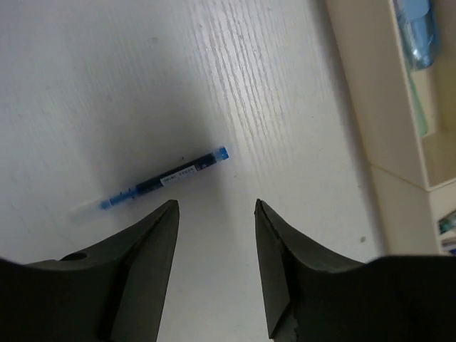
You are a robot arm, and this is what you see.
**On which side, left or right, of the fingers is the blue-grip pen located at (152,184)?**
Left.

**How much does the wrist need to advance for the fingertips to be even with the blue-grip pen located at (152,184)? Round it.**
5 cm.

